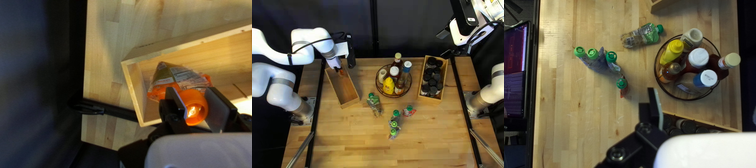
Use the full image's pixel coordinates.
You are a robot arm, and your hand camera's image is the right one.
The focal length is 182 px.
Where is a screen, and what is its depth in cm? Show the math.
Location: (512, 69)
Edge pixels: (508, 116), (514, 28)
Size in the image = √((514 - 508)² + (116 - 28)²) = 88 px
Actual size ≈ 35.0 cm
Depth = focal length × actual size / size in the image = 182 × 35.0 / 88 = 72.4 cm
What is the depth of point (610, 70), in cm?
67.5
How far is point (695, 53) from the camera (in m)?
0.514
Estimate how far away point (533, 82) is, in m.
0.681
